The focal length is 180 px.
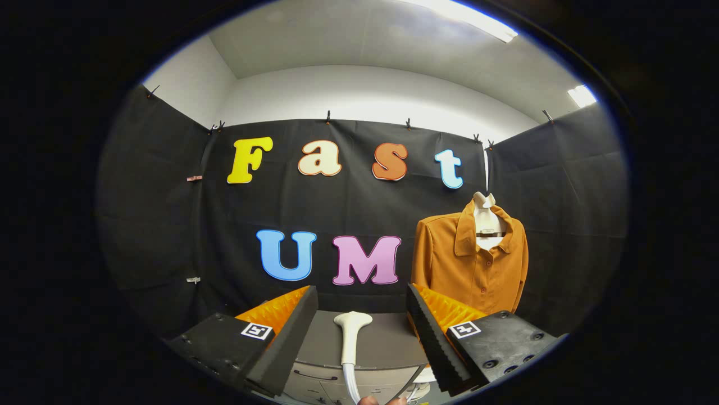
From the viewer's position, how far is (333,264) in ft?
2.970

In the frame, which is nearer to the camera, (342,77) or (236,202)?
(236,202)

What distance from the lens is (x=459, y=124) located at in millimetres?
1127

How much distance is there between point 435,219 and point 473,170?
93.2 centimetres

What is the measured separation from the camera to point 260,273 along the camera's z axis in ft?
2.697

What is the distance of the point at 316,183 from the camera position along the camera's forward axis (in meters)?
0.918

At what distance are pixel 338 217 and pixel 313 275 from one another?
37.6 cm

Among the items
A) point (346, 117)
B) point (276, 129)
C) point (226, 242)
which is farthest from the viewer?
point (346, 117)

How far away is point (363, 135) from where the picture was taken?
977 millimetres

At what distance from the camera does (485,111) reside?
3.917 ft

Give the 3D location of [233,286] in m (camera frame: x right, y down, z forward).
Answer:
(-0.746, 0.503, 0.772)

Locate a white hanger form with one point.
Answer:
(487, 225)

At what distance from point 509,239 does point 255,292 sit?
1183 mm

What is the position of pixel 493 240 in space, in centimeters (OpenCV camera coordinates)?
(36.9, 9.8, 42.1)

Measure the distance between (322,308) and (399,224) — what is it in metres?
0.692

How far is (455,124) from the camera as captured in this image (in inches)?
44.09

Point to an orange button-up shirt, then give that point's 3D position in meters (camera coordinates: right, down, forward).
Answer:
[469,262], at (0.279, 0.157, 0.408)

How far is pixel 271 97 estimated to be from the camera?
3.118 feet

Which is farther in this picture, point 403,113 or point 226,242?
point 403,113
